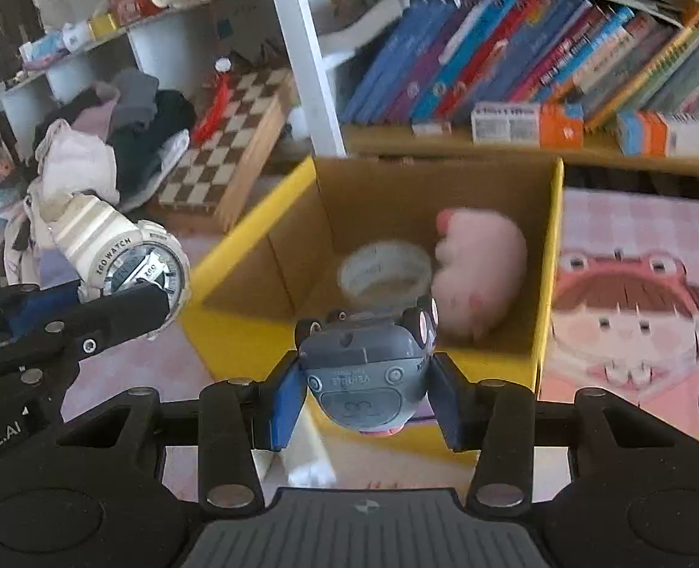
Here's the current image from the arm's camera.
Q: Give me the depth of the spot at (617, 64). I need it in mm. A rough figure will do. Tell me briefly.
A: Close to 461 millimeters.
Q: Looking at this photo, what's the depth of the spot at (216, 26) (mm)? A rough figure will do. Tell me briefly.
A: 901 millimeters, roughly.
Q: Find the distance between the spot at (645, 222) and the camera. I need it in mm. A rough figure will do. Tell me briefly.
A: The camera is 428 millimeters from the spot at (645, 222).
